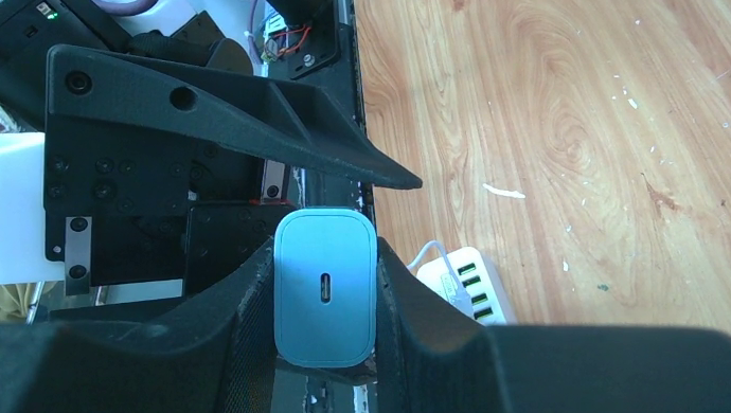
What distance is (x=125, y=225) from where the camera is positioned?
0.181 m

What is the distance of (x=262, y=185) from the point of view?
20.4 centimetres

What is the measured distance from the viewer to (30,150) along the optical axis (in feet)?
0.518

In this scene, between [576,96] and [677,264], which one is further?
[576,96]

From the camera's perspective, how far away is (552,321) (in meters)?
0.303

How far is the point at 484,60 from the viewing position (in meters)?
0.400

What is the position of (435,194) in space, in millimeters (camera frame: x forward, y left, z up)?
(378, -58, 10)

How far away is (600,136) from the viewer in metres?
0.326

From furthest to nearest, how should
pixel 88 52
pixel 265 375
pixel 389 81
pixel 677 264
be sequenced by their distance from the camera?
pixel 389 81
pixel 677 264
pixel 88 52
pixel 265 375

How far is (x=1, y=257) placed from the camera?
159 mm

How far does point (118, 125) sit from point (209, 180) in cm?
4.6

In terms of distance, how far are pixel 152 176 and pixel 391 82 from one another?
0.319 metres

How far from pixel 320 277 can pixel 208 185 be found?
93 millimetres

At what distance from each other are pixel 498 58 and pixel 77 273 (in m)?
0.352

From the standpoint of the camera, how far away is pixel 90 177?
0.158 metres

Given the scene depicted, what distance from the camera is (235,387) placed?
0.079 m

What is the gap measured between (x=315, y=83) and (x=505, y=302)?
12.57 inches

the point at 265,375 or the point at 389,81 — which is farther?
the point at 389,81

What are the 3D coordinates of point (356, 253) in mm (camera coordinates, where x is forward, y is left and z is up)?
(122, 3, -12)

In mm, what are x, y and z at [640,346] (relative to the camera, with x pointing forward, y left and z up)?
(35, -20, -10)

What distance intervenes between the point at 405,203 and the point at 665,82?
0.206 m

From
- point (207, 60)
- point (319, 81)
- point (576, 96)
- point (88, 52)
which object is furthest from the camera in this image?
point (319, 81)

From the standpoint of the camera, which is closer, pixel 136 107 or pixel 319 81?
pixel 136 107
